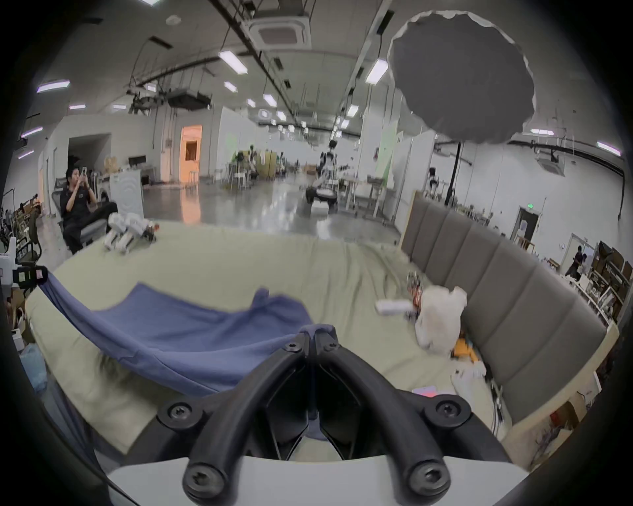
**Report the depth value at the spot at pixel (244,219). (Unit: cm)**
281.4

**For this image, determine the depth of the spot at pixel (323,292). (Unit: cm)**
63.9

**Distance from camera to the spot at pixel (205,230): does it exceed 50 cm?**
yes

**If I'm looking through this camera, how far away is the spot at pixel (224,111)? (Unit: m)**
4.788

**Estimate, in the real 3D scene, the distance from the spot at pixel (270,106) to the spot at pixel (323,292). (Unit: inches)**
305.7

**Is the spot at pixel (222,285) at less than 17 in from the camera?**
no

